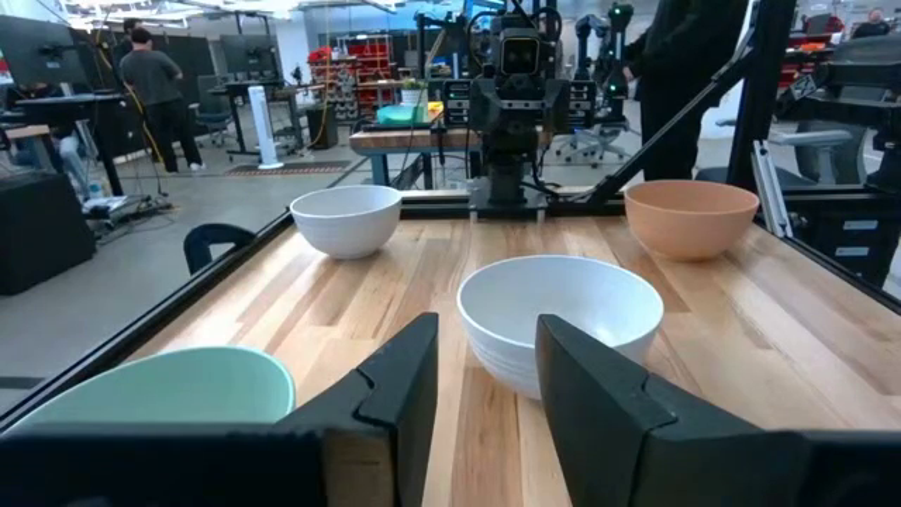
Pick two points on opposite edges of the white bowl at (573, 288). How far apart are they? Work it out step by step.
Physical size ≈ 15.1 cm
Opposite edges: (470, 346), (649, 285)
Size in pixels = √((649 - 470)² + (346 - 285)²) = 189 px
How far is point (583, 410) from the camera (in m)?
0.079
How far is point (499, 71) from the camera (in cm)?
55.7
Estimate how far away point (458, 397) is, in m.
0.355
